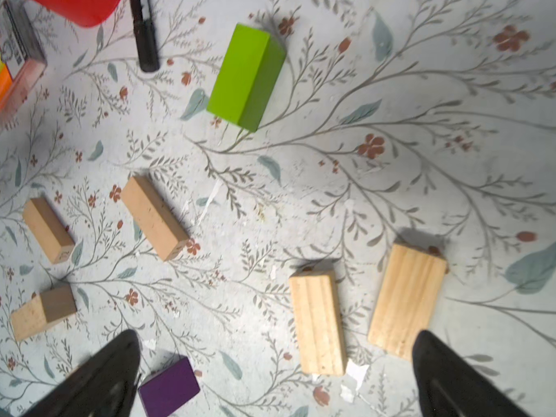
Suppose another picture is butted against this photo's left edge. Is the purple block at pixel (169,387) nearer that shared border than the opposite edge? Answer: yes
If this photo were rotated 360 degrees, which side would the pale wood block at pixel (414,270) be on, left or right? Answer: right
Which direction, right or left as seen by the camera, moves the purple block at pixel (169,387) horizontally farther from the pale wood block at pixel (414,270)? Answer: left
